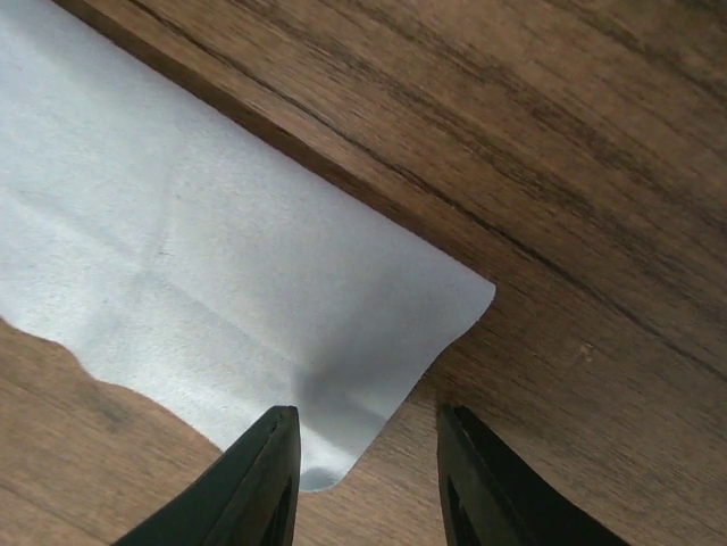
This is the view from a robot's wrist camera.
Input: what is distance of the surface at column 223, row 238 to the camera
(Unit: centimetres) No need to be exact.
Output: 9
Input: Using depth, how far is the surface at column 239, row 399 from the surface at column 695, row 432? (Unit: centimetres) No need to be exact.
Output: 10
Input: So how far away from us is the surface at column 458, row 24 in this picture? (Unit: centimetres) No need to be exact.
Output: 7
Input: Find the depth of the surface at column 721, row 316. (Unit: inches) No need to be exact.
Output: 3
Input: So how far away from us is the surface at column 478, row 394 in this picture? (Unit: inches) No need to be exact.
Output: 4
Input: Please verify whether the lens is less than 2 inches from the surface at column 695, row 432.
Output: no
